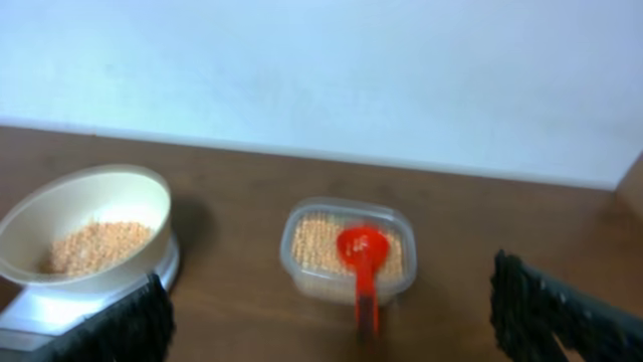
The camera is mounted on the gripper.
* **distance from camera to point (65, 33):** 55.1 cm
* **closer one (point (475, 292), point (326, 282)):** point (326, 282)
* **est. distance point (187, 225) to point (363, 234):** 26.4 cm
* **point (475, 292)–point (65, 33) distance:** 76.6 cm
